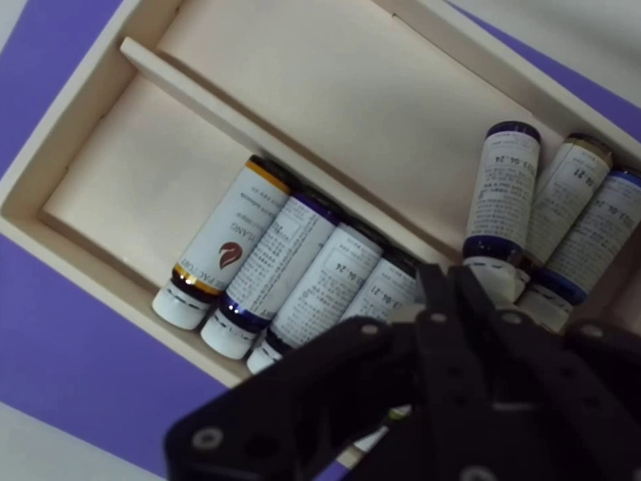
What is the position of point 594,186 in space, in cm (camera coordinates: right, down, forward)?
(11.8, -2.4, 20.3)

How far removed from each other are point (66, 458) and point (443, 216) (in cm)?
20.8

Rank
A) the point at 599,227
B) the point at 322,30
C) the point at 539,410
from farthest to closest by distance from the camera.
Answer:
the point at 322,30, the point at 599,227, the point at 539,410

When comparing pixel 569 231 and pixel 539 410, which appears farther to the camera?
pixel 569 231

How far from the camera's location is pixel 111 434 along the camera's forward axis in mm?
236

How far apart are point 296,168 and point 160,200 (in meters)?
0.068

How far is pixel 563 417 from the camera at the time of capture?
8.3 cm

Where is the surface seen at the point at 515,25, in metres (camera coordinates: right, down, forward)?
(0.093, -0.103, 0.228)

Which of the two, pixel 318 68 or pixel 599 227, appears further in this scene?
pixel 318 68

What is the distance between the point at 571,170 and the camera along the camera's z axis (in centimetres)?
20.3

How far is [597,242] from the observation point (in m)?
0.202

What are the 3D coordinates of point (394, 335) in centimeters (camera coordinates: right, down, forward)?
(1.9, 2.5, 12.6)

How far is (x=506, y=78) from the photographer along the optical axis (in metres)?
0.212

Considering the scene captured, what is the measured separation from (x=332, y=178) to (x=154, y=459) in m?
0.143

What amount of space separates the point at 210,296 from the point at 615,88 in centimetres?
21.3

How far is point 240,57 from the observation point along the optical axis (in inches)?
8.95

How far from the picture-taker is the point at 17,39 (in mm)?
233

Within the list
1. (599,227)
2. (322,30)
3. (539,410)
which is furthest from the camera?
(322,30)

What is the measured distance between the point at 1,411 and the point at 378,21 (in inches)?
9.82

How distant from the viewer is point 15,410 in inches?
9.32

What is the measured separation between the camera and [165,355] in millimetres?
235

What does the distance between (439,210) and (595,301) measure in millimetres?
86

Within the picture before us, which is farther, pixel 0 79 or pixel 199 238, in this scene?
pixel 0 79
